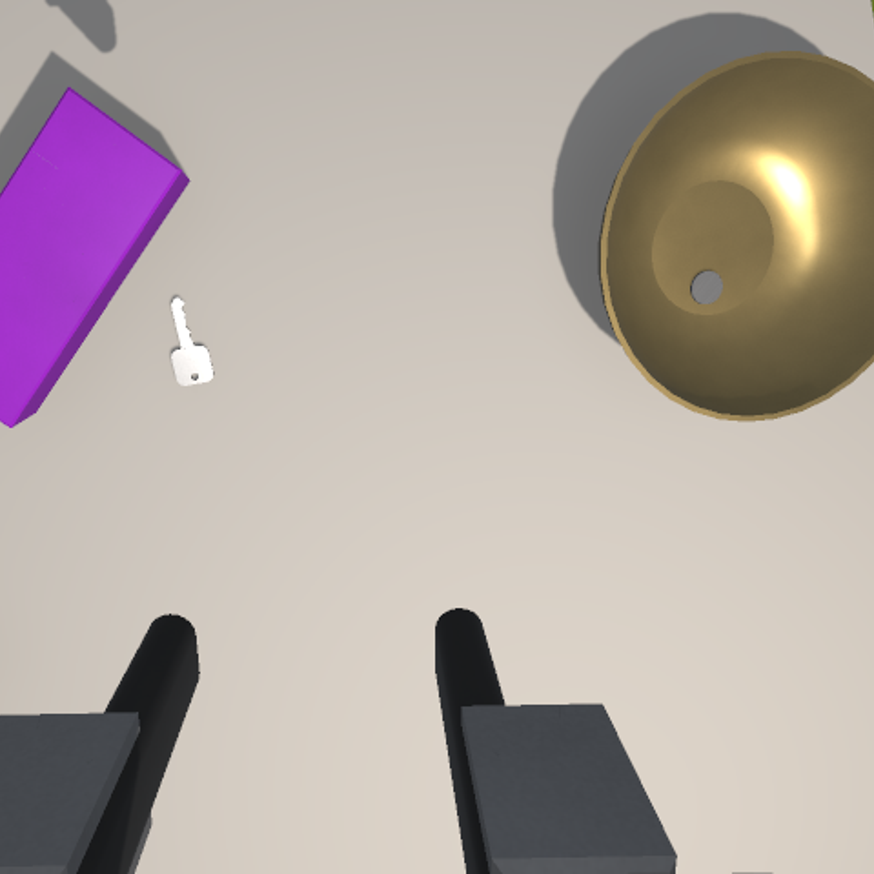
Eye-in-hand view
| fingertips → the bowl at (776, 230) | 40.5 cm |
| gripper tip distance to the key at (188, 352) | 28.6 cm |
| the block at (44, 263) vs the coin at (707, 286) closer to fingers | the block |
| required lateral move for the spot at (153, 70) | left |
